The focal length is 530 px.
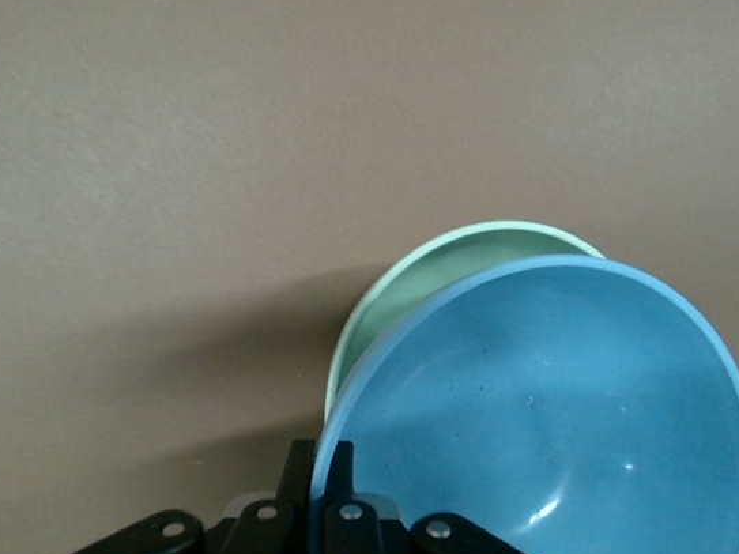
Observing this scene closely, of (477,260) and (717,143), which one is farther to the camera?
(717,143)

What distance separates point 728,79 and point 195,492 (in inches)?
13.10

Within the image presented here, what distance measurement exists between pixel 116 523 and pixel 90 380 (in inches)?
2.37

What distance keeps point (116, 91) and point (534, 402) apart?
0.642 feet

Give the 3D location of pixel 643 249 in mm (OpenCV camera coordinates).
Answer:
(139, -14, 272)

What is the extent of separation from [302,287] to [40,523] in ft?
0.458

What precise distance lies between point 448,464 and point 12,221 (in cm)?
18.6

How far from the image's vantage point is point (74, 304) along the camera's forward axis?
203 millimetres

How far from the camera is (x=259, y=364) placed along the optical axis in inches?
8.79

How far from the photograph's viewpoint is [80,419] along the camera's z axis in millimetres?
206

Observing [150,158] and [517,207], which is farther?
[517,207]

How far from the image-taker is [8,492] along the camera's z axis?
20.0 cm

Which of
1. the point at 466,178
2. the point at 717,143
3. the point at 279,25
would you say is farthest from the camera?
the point at 717,143

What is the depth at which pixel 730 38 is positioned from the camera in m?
0.280

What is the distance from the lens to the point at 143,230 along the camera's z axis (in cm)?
20.8

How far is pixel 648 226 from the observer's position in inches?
10.71

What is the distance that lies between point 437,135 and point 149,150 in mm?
124

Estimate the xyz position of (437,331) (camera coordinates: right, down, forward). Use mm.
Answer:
(22, 18, 174)

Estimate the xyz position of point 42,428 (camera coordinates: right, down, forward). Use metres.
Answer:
(-0.128, 0.059, 0.202)

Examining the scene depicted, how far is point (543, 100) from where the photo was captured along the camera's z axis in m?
0.252

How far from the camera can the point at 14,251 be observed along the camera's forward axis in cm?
19.6

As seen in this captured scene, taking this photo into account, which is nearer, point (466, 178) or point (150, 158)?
point (150, 158)

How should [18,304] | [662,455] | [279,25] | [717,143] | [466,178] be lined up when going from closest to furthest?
[662,455], [18,304], [279,25], [466,178], [717,143]
